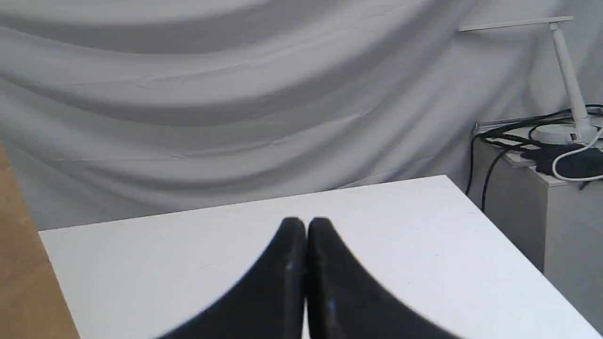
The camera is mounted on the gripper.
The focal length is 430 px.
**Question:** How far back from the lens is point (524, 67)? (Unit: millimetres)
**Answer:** 1185 mm

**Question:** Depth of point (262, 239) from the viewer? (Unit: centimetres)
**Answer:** 58.3 cm

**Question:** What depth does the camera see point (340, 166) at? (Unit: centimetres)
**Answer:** 126.4 cm

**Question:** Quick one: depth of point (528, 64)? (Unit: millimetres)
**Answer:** 1183 mm

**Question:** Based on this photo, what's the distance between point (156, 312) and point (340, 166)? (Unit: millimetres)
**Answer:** 846 mm

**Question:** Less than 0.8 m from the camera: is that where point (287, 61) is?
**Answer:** no

